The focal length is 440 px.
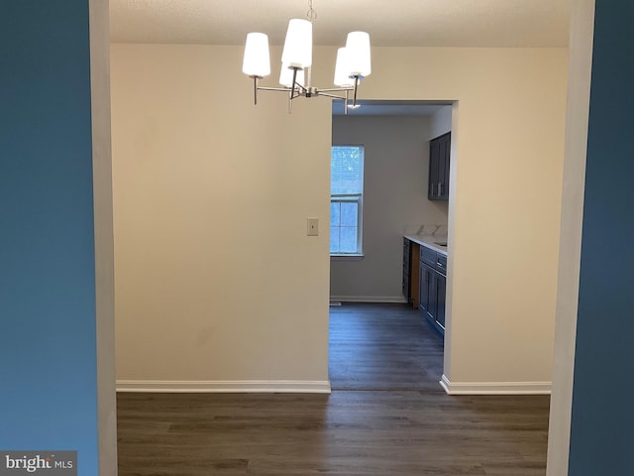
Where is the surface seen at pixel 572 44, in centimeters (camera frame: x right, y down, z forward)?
(70, -53, 120)

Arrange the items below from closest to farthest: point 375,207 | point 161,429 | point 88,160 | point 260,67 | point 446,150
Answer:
point 88,160 < point 260,67 < point 161,429 < point 446,150 < point 375,207

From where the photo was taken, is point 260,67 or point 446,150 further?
point 446,150

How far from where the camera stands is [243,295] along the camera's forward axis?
3.15 meters

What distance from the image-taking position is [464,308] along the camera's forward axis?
3174 millimetres

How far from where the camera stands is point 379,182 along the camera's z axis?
19.9 feet

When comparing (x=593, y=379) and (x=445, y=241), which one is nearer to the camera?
(x=593, y=379)

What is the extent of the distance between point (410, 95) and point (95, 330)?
2.63 metres

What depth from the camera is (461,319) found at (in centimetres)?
318

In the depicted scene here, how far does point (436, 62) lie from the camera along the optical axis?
304cm

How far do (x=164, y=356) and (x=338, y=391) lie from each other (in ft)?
4.26

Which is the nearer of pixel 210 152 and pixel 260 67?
pixel 260 67

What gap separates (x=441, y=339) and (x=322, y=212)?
212 centimetres

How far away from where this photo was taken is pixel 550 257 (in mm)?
3146

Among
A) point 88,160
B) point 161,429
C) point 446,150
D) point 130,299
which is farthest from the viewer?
point 446,150

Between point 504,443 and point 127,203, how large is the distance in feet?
9.47

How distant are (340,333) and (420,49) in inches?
112

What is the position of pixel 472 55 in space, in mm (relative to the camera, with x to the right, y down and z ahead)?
(1081, -1274, 3037)

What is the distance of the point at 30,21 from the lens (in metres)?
1.00

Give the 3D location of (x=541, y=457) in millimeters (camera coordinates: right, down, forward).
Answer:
(1244, 1217, 2416)

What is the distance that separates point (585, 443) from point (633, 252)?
20.5 inches

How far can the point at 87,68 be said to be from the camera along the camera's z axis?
1011 mm

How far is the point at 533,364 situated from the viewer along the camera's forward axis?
3.22 m
